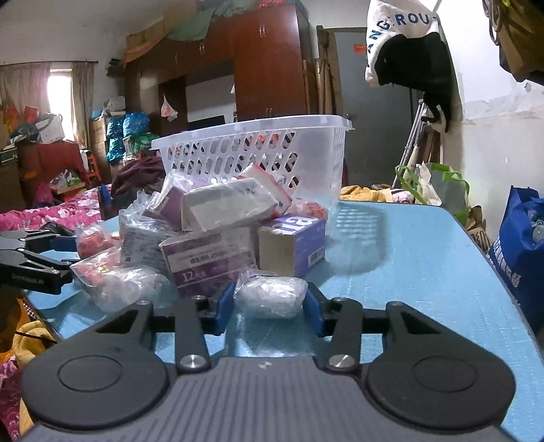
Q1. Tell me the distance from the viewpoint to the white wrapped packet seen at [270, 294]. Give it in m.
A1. ~0.12 m.

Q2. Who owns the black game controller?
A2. The photo can't tell that.

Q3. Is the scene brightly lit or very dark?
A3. The scene is brightly lit.

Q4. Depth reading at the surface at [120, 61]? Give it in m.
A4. ~2.88 m.

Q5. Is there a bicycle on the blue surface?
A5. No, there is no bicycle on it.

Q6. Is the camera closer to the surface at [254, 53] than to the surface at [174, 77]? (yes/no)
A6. Yes.

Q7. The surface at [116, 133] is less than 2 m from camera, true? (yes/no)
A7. No.

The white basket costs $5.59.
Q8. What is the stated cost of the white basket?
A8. $5.59

